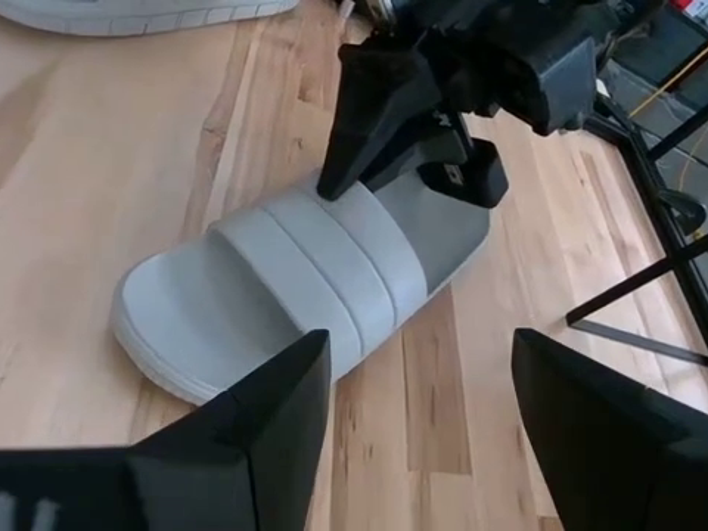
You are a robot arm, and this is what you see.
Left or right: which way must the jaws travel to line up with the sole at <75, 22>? To line up with the sole at <75, 22>, the gripper must shift left.
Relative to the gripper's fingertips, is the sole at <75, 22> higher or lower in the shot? In the shot, the sole at <75, 22> appears higher than the gripper's fingertips.
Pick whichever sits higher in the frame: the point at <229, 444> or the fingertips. The fingertips are higher in the frame.
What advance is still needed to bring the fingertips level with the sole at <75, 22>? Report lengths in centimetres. Along where the gripper points, the separation between its tips and the sole at <75, 22> is 23.5 cm.
